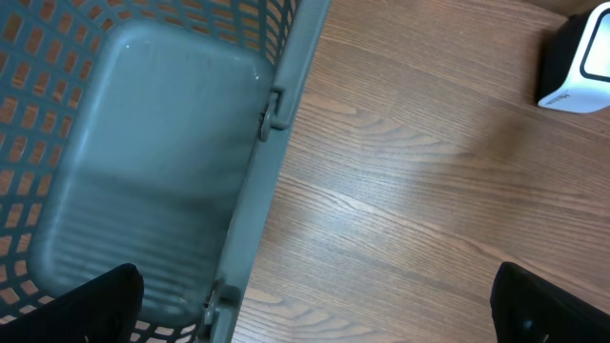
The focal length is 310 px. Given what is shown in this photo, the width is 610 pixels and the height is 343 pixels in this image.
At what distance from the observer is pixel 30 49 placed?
30.4 cm

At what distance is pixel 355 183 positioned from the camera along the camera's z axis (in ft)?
1.43

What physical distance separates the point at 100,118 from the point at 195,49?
15.4 centimetres

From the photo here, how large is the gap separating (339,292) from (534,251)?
291 millimetres

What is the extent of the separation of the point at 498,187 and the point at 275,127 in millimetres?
416

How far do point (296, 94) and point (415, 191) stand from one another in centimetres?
33.1

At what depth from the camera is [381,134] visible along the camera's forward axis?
443mm

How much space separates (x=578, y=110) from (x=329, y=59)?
37.2cm

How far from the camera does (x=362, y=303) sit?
427 millimetres

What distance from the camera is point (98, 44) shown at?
38.6cm

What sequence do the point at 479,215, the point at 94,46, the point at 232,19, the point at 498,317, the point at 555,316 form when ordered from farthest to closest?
1. the point at 479,215
2. the point at 94,46
3. the point at 232,19
4. the point at 498,317
5. the point at 555,316

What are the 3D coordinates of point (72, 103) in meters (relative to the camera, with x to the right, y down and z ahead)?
(-0.286, -0.085, 0.376)

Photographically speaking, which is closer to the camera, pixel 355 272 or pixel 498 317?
pixel 498 317

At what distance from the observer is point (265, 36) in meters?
0.36

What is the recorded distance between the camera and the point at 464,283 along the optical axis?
1.434 ft

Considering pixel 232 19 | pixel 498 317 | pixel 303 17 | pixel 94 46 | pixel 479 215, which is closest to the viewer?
pixel 498 317

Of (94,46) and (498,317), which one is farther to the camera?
(94,46)

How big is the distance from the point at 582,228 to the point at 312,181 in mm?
407

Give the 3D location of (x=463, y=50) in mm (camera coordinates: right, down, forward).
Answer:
(236, -183, 459)

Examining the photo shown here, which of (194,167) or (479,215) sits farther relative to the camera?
(479,215)

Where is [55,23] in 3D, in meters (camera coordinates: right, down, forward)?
(-0.261, -0.156, 0.320)

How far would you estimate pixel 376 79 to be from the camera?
0.45 m

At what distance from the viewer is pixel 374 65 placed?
449mm
